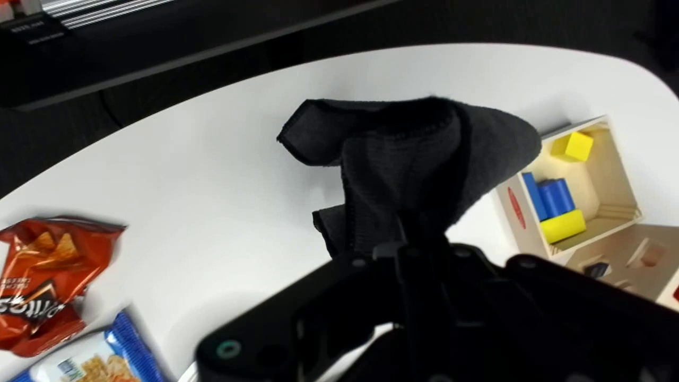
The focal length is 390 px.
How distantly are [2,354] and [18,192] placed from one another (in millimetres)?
179

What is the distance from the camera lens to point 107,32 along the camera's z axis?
0.37 meters

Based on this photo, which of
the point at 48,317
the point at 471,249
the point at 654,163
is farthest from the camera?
the point at 654,163

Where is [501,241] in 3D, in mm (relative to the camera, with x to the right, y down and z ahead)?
(206, 63, 504)

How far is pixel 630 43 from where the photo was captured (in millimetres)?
1357

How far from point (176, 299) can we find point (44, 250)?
148mm

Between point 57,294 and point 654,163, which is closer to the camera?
point 57,294

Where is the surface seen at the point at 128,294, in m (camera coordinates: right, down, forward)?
(-0.249, 0.118, 0.452)

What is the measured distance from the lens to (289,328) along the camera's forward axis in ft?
0.30

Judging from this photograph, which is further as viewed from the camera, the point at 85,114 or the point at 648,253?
the point at 85,114

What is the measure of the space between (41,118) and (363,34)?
3.366ft

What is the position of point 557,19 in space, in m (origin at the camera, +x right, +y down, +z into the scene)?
(0.732, -0.590, 1.329)

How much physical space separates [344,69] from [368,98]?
1.89 inches

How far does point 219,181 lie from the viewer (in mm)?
466

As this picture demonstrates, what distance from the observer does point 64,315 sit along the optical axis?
0.41m

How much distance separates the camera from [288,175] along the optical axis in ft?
1.56

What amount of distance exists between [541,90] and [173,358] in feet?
1.87

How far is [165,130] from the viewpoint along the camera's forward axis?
0.46 m

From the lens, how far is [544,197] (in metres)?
0.48

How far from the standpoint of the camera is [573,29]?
1.34 metres

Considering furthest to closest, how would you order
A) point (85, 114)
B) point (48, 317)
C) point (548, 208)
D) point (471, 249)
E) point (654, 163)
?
point (85, 114), point (654, 163), point (548, 208), point (48, 317), point (471, 249)

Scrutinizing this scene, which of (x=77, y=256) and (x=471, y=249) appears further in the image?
(x=77, y=256)

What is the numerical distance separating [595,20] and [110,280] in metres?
1.61
